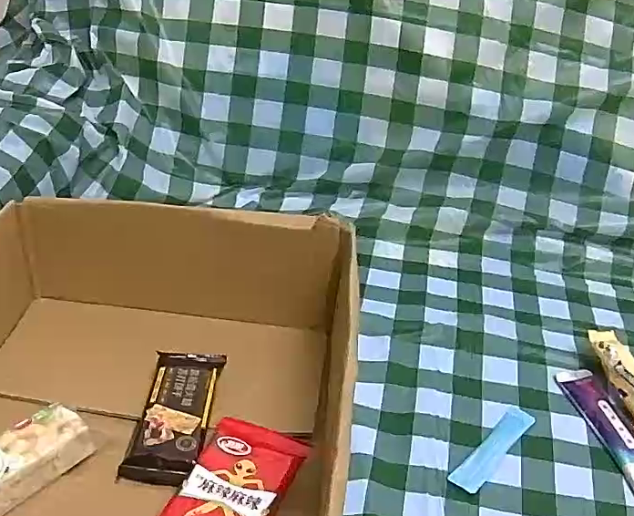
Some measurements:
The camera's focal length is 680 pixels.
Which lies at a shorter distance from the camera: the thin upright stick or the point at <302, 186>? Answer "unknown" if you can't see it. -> unknown
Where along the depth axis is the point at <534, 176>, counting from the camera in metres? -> It's about 0.756 metres away.
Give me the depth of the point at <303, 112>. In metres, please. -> It's roughly 0.782 metres from the lens.
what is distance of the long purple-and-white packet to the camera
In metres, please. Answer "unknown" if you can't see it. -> Looks like 0.503 metres.
